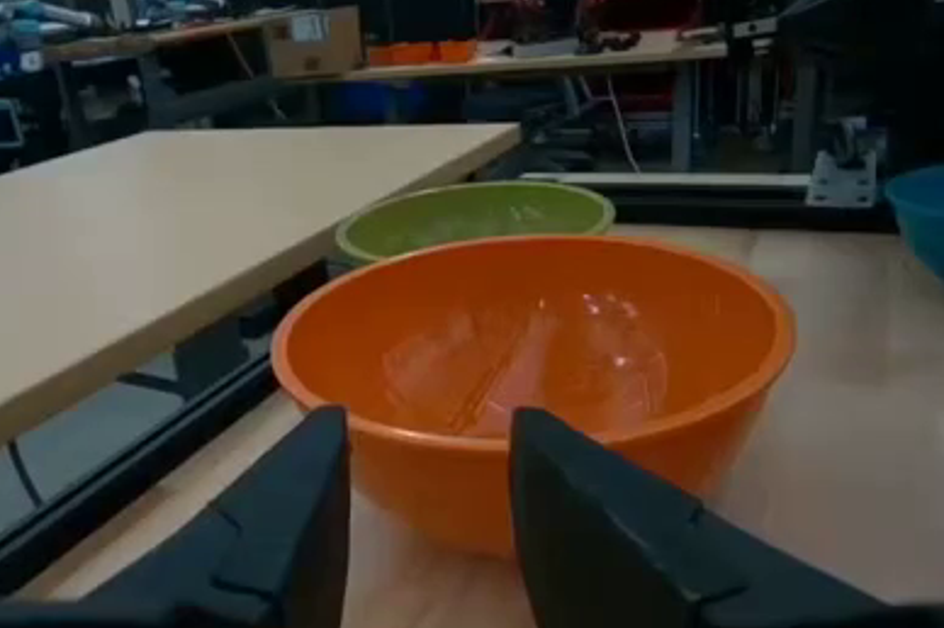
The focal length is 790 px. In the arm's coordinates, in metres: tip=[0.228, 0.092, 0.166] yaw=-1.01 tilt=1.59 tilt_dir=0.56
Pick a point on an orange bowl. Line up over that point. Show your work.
Orange bowl: at (536, 363)
Going straight down, the gripper lands: below the picture
Offset right in the picture ≈ 0.061 m
Offset up in the picture ≈ 0.295 m
Picture right, in the arm's axes = (cos(yaw), sin(yaw)) = (cos(-1.01), sin(-1.01)) = (0.532, -0.847)
Picture up, in the arm's axes = (-sin(yaw), cos(yaw)) = (0.847, 0.532)
Move = offset right × picture right + offset up × picture up = 0.061 × (0.532, -0.847) + 0.295 × (0.847, 0.532) = (0.282, 0.105) m
Goal = tip + move = (0.228, 0.092) + (0.282, 0.105) = (0.510, 0.197) m
Distance to move = √(0.282² + 0.105²) = 0.301 m
Lined up already (within 0.02 m)? 0.301 ≥ 0.02, so no
